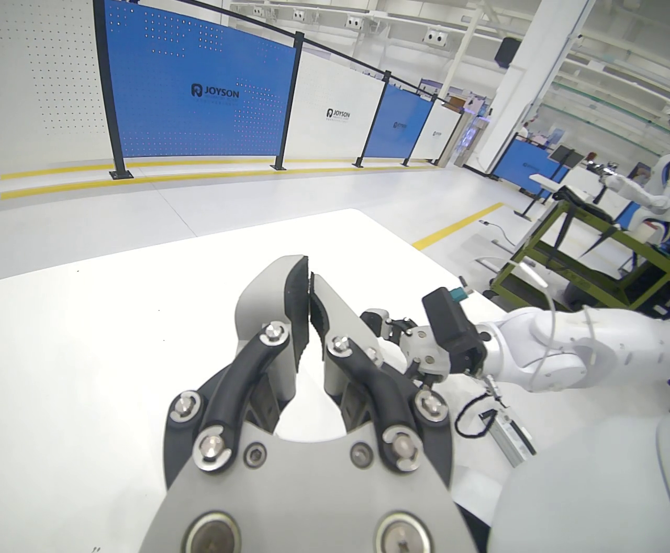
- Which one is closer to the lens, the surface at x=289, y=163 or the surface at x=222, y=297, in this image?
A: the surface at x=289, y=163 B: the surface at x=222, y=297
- B
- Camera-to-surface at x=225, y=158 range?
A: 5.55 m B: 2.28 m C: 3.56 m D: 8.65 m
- B
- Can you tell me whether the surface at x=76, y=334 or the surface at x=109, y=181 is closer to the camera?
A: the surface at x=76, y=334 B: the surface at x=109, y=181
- A
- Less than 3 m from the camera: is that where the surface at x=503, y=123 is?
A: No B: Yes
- A
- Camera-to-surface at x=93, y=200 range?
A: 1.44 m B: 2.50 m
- A
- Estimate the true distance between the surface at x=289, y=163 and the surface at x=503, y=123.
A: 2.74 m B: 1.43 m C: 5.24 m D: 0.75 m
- C
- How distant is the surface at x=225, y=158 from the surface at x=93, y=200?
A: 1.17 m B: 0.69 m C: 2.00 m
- A
